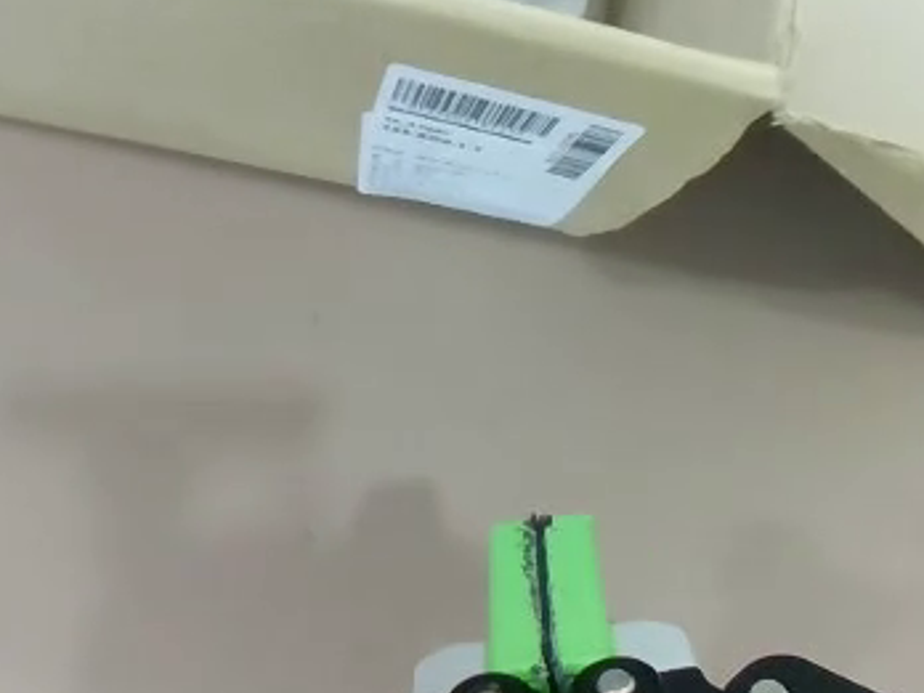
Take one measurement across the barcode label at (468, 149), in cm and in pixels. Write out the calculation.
Physical size ≈ 5.3 cm
Endpoints: (363, 123), (605, 184)
Apparent size = √((605 - 363)² + (184 - 123)²) = 250 px
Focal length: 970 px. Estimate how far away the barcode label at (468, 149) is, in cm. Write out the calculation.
Distance from the camera = focal length × physical size / apparent size = 970 × 5.3 / 250 = 20.6 cm
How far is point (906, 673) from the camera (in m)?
0.272
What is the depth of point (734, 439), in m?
0.272
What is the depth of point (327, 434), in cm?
24.9
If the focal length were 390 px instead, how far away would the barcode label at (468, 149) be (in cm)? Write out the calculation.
Distance from the camera = focal length × physical size / apparent size = 390 × 5.3 / 250 = 8.3 cm
